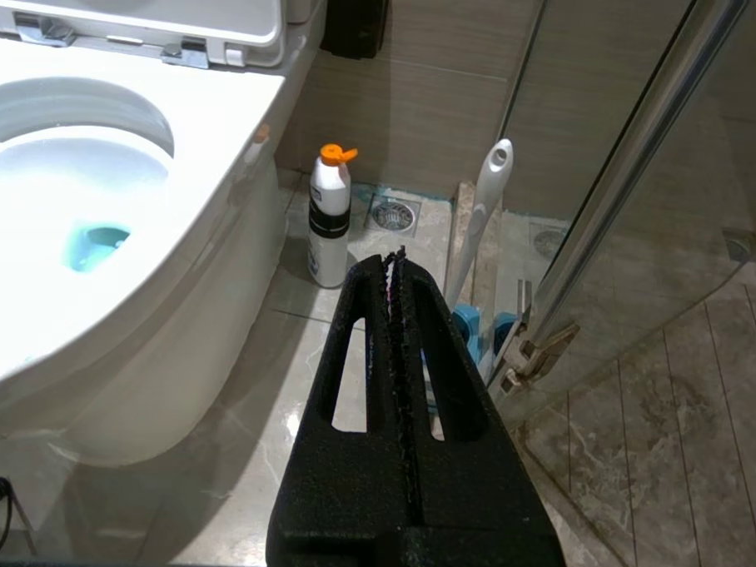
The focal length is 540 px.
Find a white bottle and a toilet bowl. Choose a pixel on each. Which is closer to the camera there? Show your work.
White bottle: pixel (329, 222), depth ≈ 82.3 cm
Toilet bowl: pixel (48, 151), depth ≈ 64.7 cm
Compare the depths: 64.7 < 82.3
Closer to the camera: toilet bowl
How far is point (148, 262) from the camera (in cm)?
44.6
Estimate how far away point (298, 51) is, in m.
0.640
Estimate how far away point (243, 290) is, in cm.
83.0
